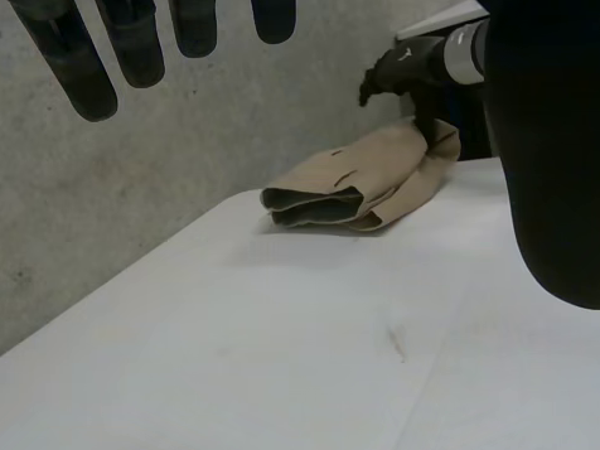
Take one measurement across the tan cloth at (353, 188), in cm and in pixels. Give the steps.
True size ≈ 27.2 cm
Endpoints: (274, 220), (458, 147)
Size in the image = √((458 - 274)² + (220 - 147)²) = 198 px
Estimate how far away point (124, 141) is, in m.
0.792
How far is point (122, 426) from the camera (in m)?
0.402
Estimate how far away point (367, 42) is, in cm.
150.4
